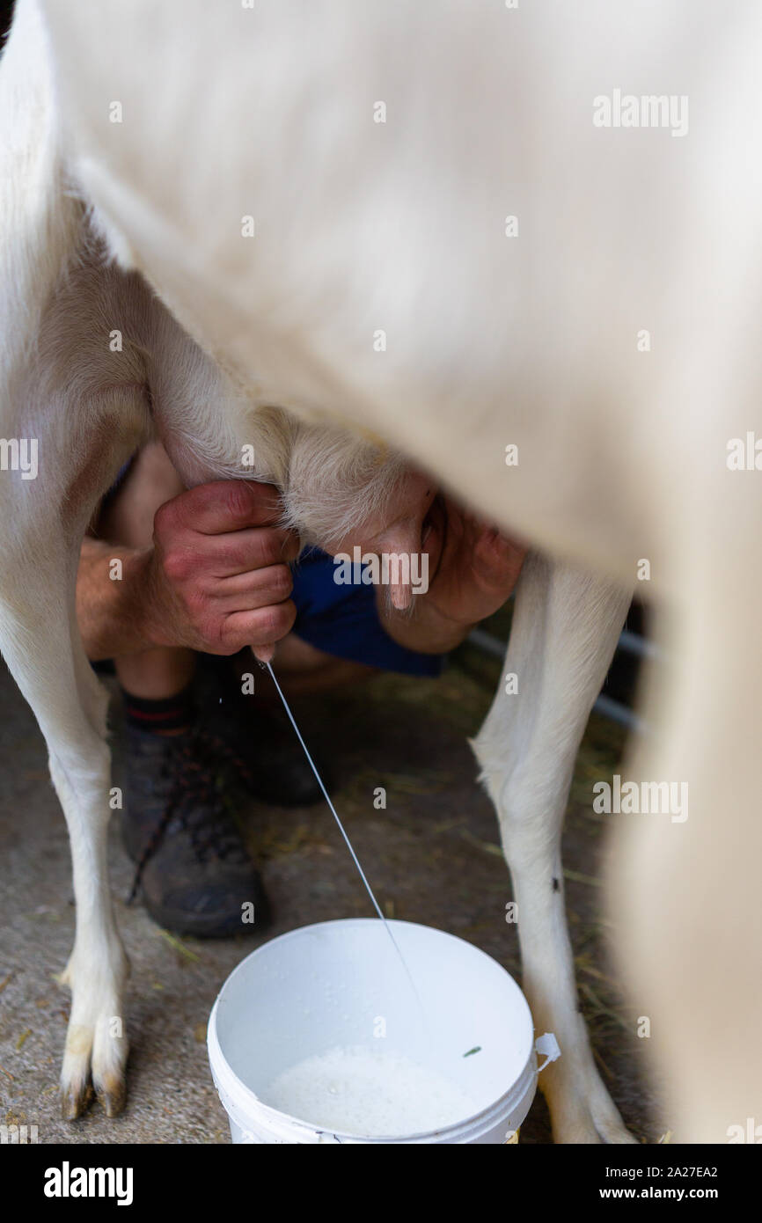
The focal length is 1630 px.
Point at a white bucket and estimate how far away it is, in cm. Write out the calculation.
Location: (362, 1006)
Edge pixels: (210, 1018), (553, 1037)
Apparent size = √((553 - 210)² + (1037 - 1018)²) = 344 px
Actual size ≈ 26.7 cm
Depth = focal length · actual size / apparent size = 1630 · 26.7 / 344 = 126.5 cm
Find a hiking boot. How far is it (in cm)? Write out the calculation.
Location: (186, 838)
Edge pixels: (142, 730), (223, 936)
Apparent size = √((223 - 142)² + (936 - 730)²) = 221 px
Actual size ≈ 21.1 cm
Depth = focal length · actual size / apparent size = 1630 · 21.1 / 221 = 155.6 cm
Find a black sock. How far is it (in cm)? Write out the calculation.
Location: (160, 711)
Edge pixels: (125, 714), (194, 709)
Apparent size = √((194 - 125)² + (714 - 709)²) = 69 px
Actual size ≈ 6.8 cm
Depth = focal length · actual size / apparent size = 1630 · 6.8 / 69 = 160.6 cm
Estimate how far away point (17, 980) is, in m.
1.423
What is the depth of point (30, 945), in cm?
146.7
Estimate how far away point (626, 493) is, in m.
0.831
